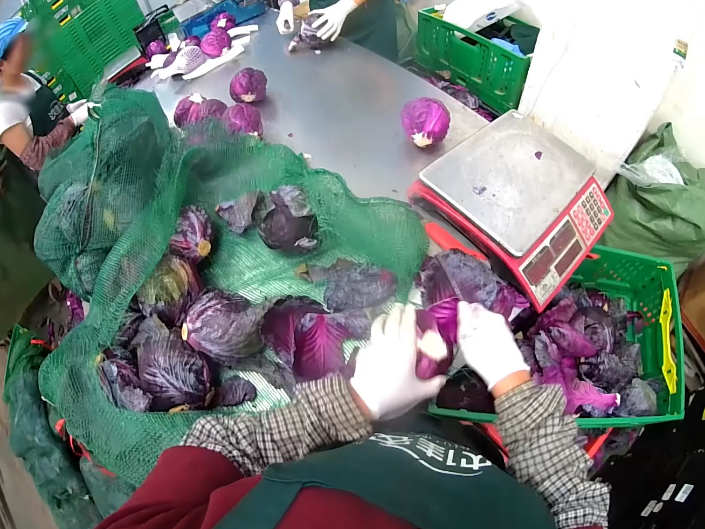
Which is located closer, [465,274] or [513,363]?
[513,363]

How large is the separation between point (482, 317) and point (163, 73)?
4.485 feet

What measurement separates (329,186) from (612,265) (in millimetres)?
709

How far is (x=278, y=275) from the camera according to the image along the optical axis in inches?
23.72

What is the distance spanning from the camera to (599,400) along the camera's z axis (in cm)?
47.0

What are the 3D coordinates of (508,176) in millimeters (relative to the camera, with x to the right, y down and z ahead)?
(265, -152, 507)

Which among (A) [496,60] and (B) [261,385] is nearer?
(B) [261,385]

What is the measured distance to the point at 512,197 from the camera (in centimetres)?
48.4

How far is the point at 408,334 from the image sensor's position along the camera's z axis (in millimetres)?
397

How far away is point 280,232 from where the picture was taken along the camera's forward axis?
53.9 cm

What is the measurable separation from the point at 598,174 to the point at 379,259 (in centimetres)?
105.0

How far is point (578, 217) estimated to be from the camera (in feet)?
1.629

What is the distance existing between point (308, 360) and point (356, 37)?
1.157 m

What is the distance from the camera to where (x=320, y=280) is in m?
0.567

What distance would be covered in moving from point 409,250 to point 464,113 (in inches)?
17.79

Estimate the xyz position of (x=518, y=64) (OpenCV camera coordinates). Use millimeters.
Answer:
(611, -762, 967)

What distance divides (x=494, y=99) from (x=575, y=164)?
33.18 inches

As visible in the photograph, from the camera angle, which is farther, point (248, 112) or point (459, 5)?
point (459, 5)

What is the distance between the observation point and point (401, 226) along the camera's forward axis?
548 millimetres

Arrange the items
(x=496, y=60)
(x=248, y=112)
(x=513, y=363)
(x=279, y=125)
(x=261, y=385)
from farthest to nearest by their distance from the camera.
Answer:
(x=496, y=60) → (x=279, y=125) → (x=248, y=112) → (x=261, y=385) → (x=513, y=363)

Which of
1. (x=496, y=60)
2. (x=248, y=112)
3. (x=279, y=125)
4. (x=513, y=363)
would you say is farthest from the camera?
(x=496, y=60)

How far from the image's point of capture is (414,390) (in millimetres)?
368

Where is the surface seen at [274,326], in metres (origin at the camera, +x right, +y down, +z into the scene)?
(-0.127, 0.100, 0.522)
